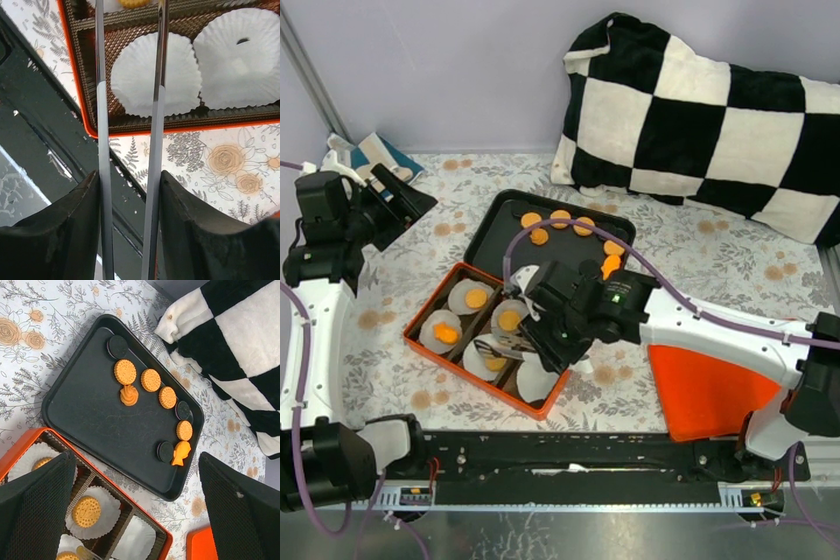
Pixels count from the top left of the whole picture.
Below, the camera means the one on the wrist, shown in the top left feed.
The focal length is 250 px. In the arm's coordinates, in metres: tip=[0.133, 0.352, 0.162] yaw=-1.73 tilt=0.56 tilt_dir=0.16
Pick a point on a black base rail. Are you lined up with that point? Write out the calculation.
Black base rail: pixel (28, 117)
Going straight down, the gripper lands at: (152, 126)
Error right in the image ~ -0.168 m
Error up in the image ~ -0.010 m, after correcting for the viewing angle (in raw pixels, the point is above the landing spot)
Image right, in the arm's axes = (cos(yaw), sin(yaw)) = (cos(-1.73), sin(-1.73)) = (-0.159, -0.987)
Image up, in the arm's axes = (-sin(yaw), cos(yaw)) = (0.987, -0.159)
Move = error right * image right + error up * image up = -0.168 * (-0.159, -0.987) + (-0.010) * (0.987, -0.159) = (0.017, 0.167) m
Target = tip + move = (0.133, 0.352) + (0.017, 0.167) = (0.150, 0.519) m
Length of the move = sqrt(0.017**2 + 0.167**2) = 0.168 m
Lined up (within 0.02 m)? 0.168 >= 0.02, so no
